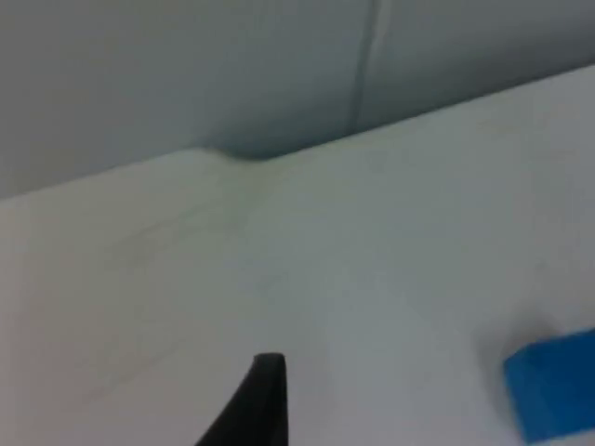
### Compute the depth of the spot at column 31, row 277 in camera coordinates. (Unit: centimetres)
38.2

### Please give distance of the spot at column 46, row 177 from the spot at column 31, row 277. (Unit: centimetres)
7.6

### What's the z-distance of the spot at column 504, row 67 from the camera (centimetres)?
49.4

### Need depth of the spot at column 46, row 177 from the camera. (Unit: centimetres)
41.3

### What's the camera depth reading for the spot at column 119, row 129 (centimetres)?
40.4

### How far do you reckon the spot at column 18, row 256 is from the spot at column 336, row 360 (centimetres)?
22.4

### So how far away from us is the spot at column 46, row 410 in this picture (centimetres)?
34.6

